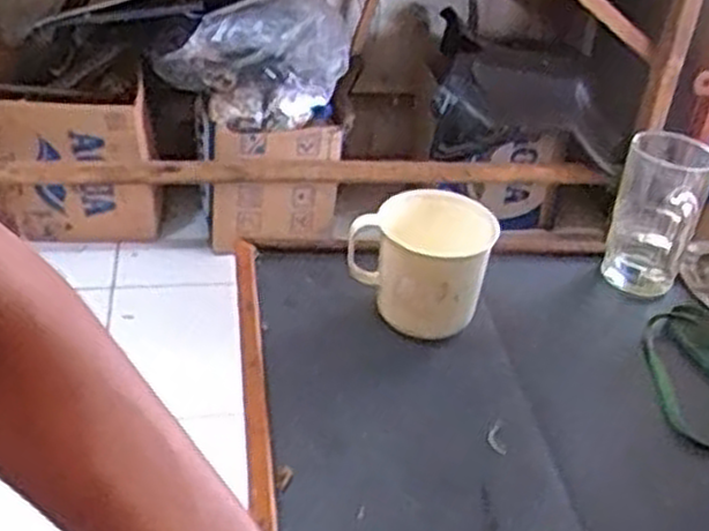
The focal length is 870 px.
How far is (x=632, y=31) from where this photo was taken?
159.3 cm

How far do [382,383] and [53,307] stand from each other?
309 mm

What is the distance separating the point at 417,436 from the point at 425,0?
62.15 inches

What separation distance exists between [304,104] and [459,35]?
416mm

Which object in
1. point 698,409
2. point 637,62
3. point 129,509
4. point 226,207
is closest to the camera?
point 129,509

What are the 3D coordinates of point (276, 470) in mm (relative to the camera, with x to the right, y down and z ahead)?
(-50, 133, 572)

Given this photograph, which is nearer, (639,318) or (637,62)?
(639,318)

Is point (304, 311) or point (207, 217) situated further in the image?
point (207, 217)

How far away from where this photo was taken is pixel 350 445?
23.05 inches

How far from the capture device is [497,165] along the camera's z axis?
1.888 metres

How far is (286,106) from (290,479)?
4.385 feet

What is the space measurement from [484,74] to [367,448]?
1.472 metres

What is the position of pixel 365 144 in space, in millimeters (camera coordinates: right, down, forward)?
(27, -292, 2110)

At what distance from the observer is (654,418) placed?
62.4 centimetres

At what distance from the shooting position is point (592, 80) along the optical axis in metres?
1.758

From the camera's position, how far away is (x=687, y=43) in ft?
5.066

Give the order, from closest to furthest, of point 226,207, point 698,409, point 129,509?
1. point 129,509
2. point 698,409
3. point 226,207

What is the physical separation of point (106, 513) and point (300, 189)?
146.3 centimetres

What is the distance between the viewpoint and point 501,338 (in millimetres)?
683

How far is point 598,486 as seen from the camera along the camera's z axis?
1.840 ft

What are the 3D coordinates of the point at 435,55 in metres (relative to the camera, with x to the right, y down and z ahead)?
(0.187, -0.480, 1.981)

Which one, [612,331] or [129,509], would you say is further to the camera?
[612,331]

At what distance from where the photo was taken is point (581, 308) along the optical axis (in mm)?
730
